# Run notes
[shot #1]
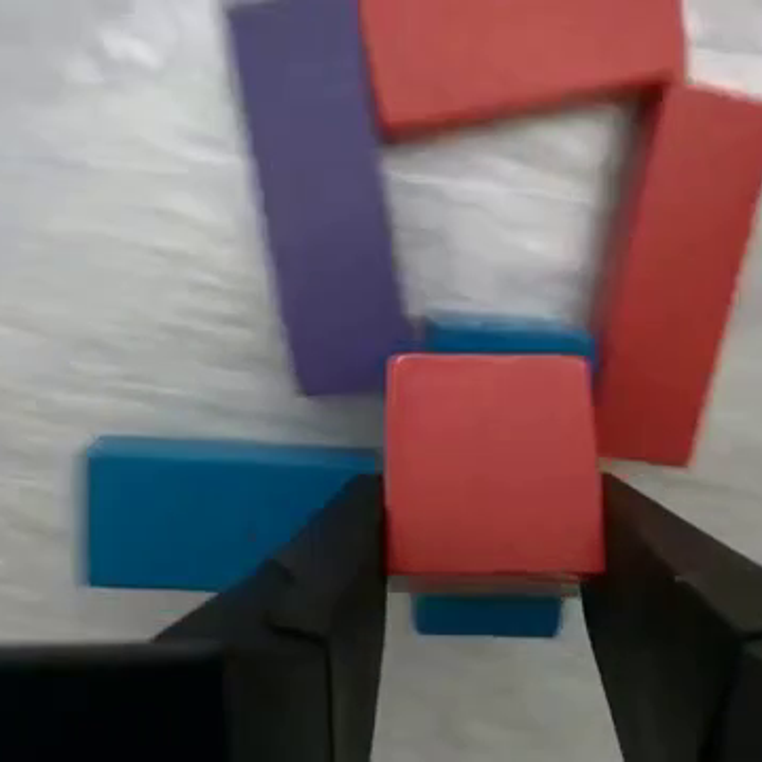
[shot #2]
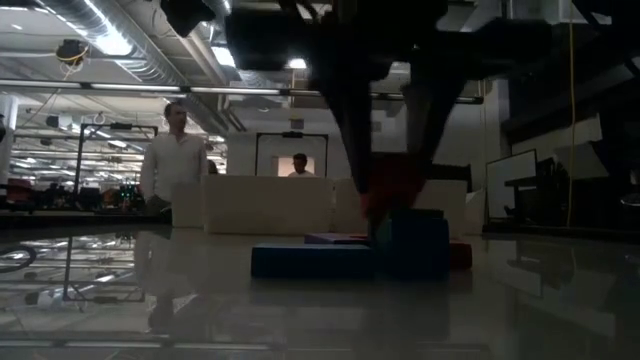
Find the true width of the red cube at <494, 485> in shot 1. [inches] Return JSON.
{"estimate_in": 1}

